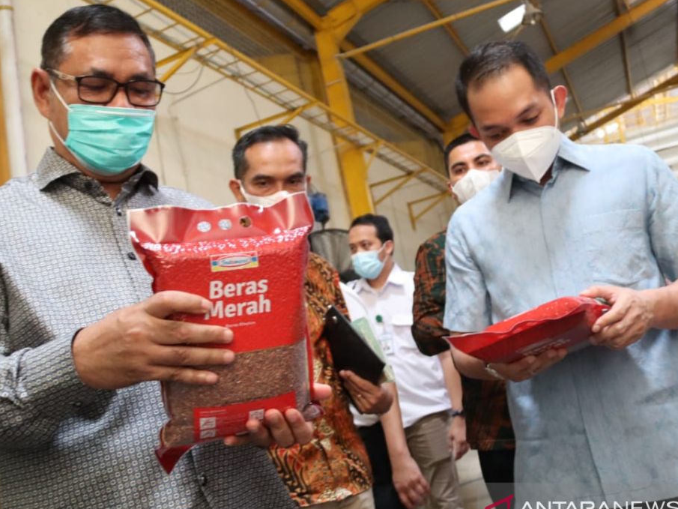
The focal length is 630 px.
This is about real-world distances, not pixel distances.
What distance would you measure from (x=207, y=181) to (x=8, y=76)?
217 cm

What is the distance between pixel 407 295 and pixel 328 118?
3.87 metres

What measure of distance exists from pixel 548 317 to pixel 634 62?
15.3 meters

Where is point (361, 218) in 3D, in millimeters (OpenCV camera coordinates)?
(151, -243, 4249)

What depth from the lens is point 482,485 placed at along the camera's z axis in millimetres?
1258

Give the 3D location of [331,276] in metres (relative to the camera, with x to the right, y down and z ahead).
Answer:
(-0.03, 0.08, 2.16)

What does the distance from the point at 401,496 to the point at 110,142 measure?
169 centimetres

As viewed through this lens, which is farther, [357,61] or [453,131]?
[453,131]

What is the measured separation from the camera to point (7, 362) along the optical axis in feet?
3.16

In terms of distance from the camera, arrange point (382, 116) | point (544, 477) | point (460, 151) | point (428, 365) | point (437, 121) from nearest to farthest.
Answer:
point (544, 477), point (460, 151), point (428, 365), point (382, 116), point (437, 121)

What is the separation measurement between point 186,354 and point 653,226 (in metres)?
1.11

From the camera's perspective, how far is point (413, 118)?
11669 mm

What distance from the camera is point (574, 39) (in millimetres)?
12017

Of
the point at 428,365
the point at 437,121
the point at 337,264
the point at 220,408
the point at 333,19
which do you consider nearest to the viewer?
the point at 220,408

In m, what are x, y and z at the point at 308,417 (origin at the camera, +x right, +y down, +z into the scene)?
(-0.05, 0.27, 1.05)

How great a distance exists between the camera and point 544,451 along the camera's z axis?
58.2 inches

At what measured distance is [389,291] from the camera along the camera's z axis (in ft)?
12.6

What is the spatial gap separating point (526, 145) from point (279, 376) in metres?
0.91

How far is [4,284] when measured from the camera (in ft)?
3.58

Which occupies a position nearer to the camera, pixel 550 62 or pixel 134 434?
pixel 134 434

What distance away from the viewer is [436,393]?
3.51 metres

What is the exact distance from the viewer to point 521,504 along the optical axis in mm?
837

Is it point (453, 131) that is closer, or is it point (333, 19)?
point (333, 19)
